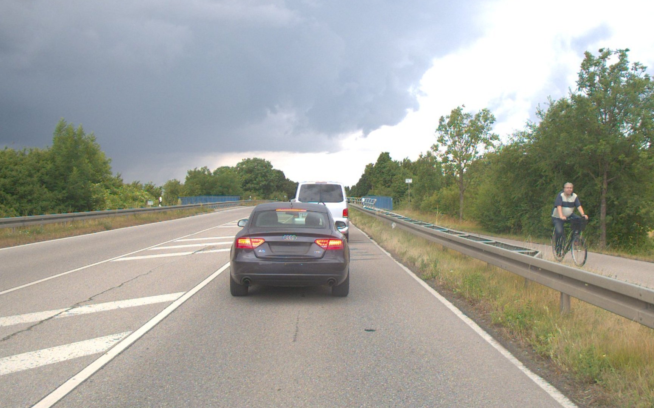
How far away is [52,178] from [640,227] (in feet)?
91.2

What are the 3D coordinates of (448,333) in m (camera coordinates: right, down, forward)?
(1.38, 1.40, 6.92)

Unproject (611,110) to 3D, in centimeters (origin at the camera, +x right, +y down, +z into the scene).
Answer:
(846, -267, 1804)

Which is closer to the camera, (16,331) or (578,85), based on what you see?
(16,331)

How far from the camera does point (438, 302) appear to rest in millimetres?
9071

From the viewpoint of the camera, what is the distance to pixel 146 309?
27.3ft

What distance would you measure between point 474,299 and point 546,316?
1.67m

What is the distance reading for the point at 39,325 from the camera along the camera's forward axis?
23.6ft

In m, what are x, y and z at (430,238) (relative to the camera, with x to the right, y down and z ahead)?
(2.57, 0.83, 15.18)

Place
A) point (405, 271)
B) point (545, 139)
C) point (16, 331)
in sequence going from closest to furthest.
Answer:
1. point (16, 331)
2. point (405, 271)
3. point (545, 139)

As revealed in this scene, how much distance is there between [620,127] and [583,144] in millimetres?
3000

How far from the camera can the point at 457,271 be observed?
10685mm

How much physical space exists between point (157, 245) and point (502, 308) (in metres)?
13.1

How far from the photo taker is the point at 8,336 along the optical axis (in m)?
6.58

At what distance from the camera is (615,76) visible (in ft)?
60.7

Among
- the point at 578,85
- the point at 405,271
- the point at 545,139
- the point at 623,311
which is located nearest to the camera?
the point at 623,311

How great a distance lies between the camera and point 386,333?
6.95 metres

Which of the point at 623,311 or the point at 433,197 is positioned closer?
the point at 623,311

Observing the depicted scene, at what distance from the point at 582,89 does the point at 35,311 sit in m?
16.8

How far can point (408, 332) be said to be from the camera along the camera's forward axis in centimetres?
703

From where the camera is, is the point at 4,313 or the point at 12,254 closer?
the point at 4,313

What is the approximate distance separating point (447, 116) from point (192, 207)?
69.5 feet

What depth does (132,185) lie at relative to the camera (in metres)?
46.2
